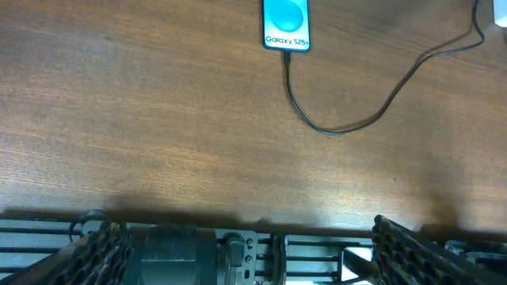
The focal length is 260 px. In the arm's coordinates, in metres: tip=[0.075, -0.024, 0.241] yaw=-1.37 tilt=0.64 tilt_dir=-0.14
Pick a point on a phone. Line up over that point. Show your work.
Phone: pixel (286, 14)
Where the gripper would land: (204, 194)
Gap right in the image ≈ 0.112 m
Gap up in the image ≈ 0.274 m
Image right, in the arm's axes = (cos(yaw), sin(yaw)) = (cos(-1.37), sin(-1.37)) = (0.199, -0.980)
Image up, in the arm's axes = (-sin(yaw), cos(yaw)) = (0.980, 0.199)
Move = gap right × image right + gap up × image up = 0.112 × (0.199, -0.980) + 0.274 × (0.980, 0.199) = (0.291, -0.055) m
Goal = tip + move = (0.075, -0.024) + (0.291, -0.055) = (0.366, -0.079) m
Length of the move = √(0.291² + (-0.055)²) = 0.296 m
Lined up before moving (within 0.02 m)? 0.296 ≥ 0.02, so no
